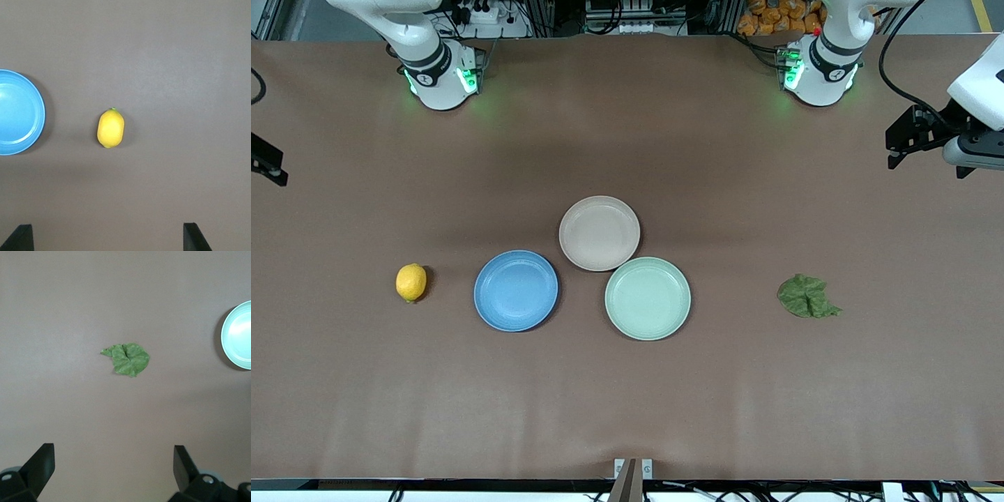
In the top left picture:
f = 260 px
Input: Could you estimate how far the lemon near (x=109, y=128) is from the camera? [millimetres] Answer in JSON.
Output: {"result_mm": 561}
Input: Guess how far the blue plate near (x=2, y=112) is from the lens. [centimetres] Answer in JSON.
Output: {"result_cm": 60.2}
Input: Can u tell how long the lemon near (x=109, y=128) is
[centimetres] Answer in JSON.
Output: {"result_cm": 9.1}
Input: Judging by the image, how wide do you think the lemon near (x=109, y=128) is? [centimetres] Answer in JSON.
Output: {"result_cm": 5.9}
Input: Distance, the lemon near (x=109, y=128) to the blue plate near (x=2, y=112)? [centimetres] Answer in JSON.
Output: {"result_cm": 26.4}
